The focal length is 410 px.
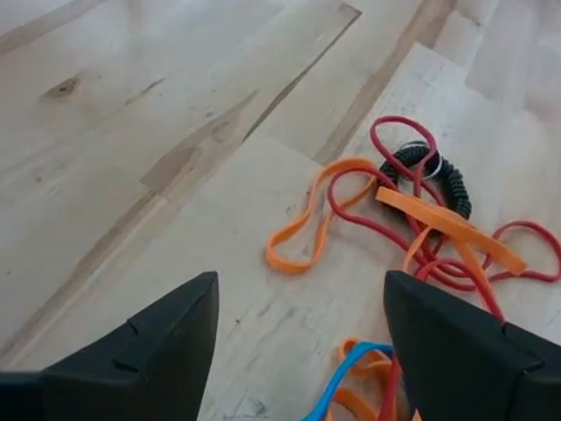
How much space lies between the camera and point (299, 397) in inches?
5.66

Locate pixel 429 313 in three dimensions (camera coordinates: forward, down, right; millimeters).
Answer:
(84, 21, 31)

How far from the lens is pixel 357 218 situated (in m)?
0.188

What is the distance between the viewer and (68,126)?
0.182 metres

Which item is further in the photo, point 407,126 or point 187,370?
point 407,126

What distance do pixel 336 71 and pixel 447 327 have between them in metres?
0.208

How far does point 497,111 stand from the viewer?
275 mm

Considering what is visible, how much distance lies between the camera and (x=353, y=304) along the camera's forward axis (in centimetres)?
16.9

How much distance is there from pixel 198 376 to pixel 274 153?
0.443 ft

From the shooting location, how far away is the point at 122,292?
0.485 feet

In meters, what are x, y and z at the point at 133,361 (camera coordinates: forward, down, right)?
(0.059, 0.022, -0.022)

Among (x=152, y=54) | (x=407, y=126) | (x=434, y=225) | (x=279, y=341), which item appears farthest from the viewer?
(x=407, y=126)

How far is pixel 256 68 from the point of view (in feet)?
0.776

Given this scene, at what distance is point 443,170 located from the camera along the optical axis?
21.7 centimetres

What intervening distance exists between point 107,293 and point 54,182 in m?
0.055

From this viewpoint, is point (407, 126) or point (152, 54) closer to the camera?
point (152, 54)

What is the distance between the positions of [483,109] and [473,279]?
0.145 m
